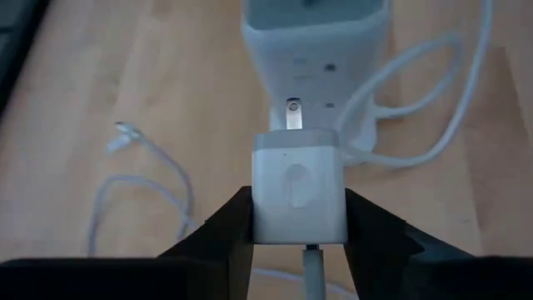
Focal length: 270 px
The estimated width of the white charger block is 30 mm.
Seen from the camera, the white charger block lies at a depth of 89 mm.
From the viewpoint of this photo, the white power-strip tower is 113 mm away.
